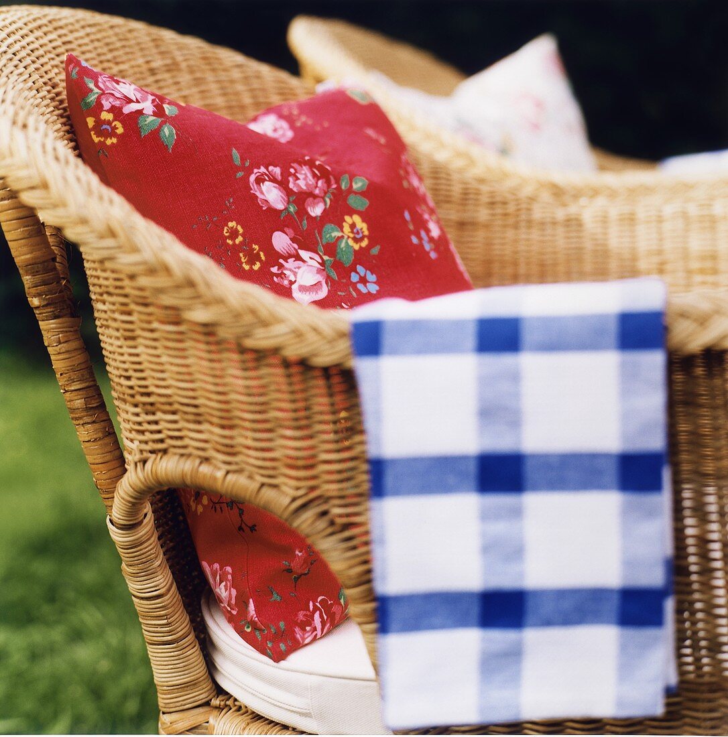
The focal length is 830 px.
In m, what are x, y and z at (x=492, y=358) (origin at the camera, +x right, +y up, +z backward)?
(0.09, 0.01, -0.60)

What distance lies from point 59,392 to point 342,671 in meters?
1.93

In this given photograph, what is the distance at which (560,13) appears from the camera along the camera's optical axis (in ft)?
9.59

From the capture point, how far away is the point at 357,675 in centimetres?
79

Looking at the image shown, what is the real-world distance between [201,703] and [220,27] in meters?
2.37

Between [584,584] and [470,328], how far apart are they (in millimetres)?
211

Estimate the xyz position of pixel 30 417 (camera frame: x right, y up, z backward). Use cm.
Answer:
(-95, -14, -235)

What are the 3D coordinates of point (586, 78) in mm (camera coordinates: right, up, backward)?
(803, 1048, -2984)

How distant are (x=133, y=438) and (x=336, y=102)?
1.79 feet

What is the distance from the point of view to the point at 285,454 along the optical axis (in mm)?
661

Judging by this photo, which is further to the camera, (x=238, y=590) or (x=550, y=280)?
(x=550, y=280)

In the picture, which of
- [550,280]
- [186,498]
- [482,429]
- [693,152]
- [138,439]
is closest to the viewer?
[482,429]

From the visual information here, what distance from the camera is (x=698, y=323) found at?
1.94 feet

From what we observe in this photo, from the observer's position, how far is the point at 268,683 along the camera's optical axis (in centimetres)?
83

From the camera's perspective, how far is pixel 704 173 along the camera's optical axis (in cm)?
132

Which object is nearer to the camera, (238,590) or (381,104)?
(238,590)

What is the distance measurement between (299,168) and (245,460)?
14.2 inches

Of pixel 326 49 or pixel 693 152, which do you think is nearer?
pixel 326 49

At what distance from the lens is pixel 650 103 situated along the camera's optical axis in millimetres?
2969

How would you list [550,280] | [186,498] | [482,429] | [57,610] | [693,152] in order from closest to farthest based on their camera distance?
[482,429], [186,498], [550,280], [57,610], [693,152]

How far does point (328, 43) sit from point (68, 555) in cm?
121

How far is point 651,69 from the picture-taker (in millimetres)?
2992

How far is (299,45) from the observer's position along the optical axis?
170 centimetres
